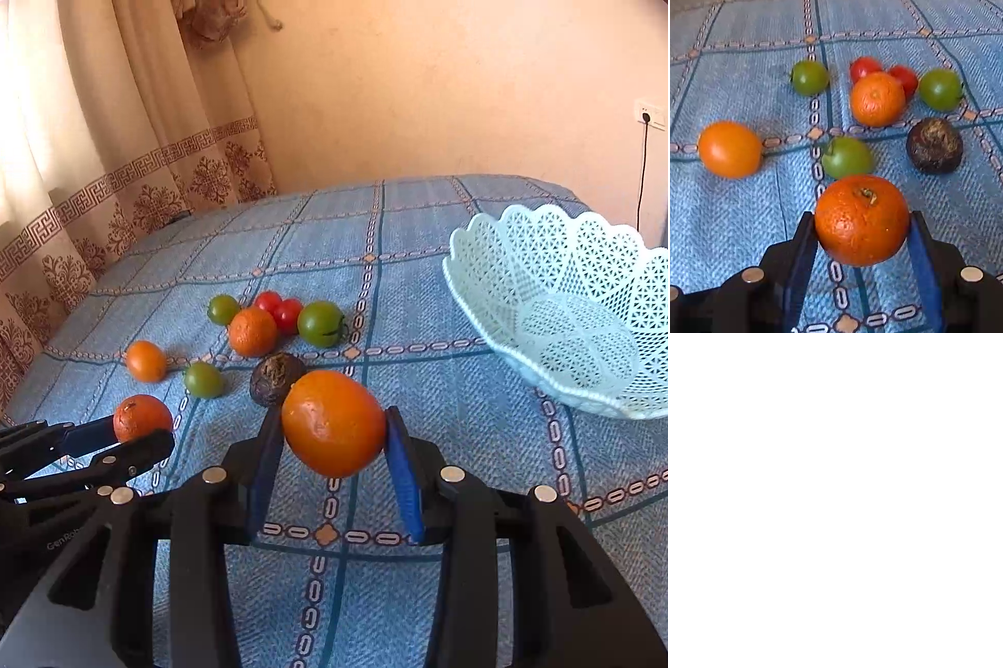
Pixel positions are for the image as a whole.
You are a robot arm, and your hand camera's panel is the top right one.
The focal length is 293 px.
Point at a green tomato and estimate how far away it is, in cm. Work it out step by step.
Pixel: (847, 157)
Endpoints: (821, 161), (872, 151)
Size in pixels = √((872 − 821)² + (161 − 151)²) = 52 px
Real size ≈ 3.2 cm
Distance = focal length × real size ÷ size in pixels = 293 × 3.2 ÷ 52 = 18.0 cm
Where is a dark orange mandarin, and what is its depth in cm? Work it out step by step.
Pixel: (862, 220)
Endpoints: (816, 232), (908, 207)
Size in pixels = √((908 − 816)² + (232 − 207)²) = 95 px
Real size ≈ 3.6 cm
Distance = focal length × real size ÷ size in pixels = 293 × 3.6 ÷ 95 = 11.1 cm
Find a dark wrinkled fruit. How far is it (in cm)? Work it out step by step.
Pixel: (935, 144)
Endpoints: (906, 145), (963, 145)
Size in pixels = 963 − 906 = 57 px
Real size ≈ 3.8 cm
Distance = focal length × real size ÷ size in pixels = 293 × 3.8 ÷ 57 = 19.5 cm
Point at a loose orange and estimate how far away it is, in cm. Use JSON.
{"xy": [730, 149], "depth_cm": 16.4}
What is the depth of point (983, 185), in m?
0.19
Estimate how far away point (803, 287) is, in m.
0.08
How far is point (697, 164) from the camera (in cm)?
18.1
